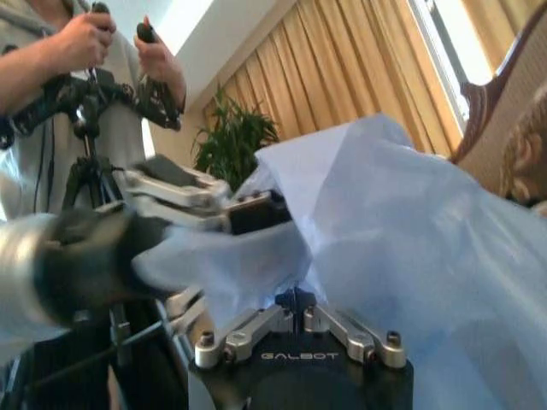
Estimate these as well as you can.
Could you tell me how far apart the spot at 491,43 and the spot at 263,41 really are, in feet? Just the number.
6.3
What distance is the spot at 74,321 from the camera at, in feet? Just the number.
0.7
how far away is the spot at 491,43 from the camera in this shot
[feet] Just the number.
6.1
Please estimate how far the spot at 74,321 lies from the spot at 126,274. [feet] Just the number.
0.2
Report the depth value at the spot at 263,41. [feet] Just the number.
9.4
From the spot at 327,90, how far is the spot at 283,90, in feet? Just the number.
1.5
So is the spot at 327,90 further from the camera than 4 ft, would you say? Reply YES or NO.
YES
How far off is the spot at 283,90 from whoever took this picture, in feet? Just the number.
9.0
